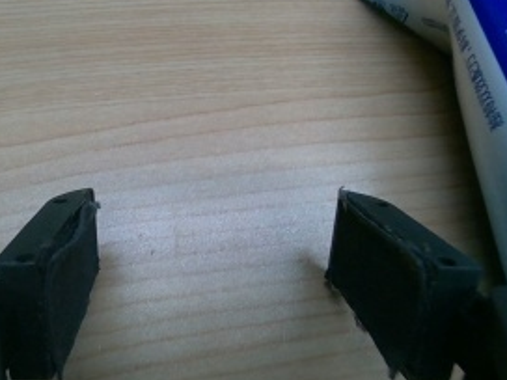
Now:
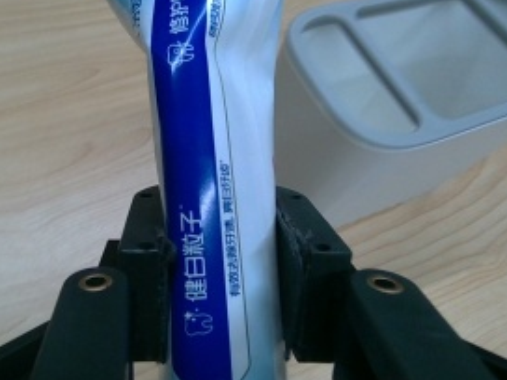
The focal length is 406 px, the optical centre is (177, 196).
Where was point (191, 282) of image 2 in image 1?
moved
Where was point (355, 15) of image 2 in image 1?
out of view
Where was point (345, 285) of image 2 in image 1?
on the gripper
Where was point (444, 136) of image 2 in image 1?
out of view
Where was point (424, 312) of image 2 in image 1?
on the gripper
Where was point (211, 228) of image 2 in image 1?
moved
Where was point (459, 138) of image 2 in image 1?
out of view
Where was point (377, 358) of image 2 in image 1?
on the gripper
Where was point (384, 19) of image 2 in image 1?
out of view
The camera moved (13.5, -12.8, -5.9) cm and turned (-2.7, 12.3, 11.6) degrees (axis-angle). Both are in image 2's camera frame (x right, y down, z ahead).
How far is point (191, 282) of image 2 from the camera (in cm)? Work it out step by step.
Match in image 1: it moved, so can't triangulate
Depth ≈ 8.1 cm
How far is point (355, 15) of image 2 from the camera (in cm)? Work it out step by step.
Match in image 1: out of view, so can't triangulate
Depth ≈ 17.8 cm
